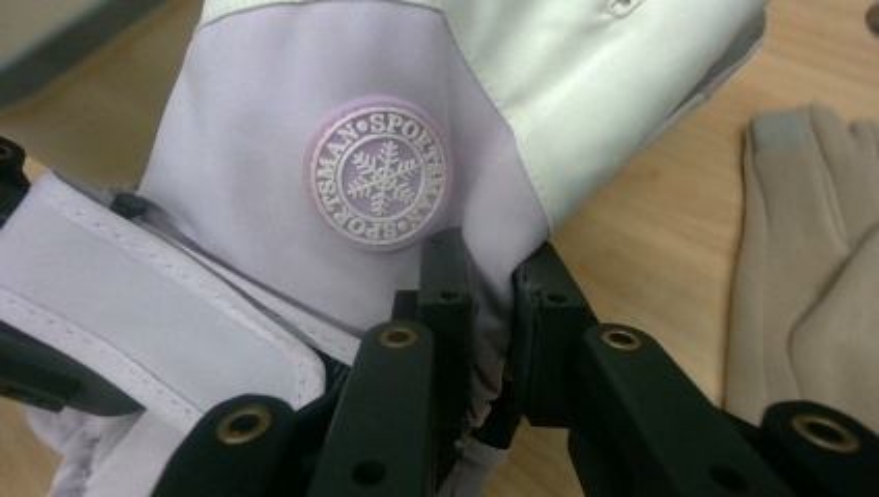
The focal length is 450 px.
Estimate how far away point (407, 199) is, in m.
0.093
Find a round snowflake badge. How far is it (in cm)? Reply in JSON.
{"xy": [380, 174], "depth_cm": 9.0}
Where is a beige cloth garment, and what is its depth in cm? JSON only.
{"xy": [803, 315], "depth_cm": 16.8}
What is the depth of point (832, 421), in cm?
5.5
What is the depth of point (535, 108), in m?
0.091
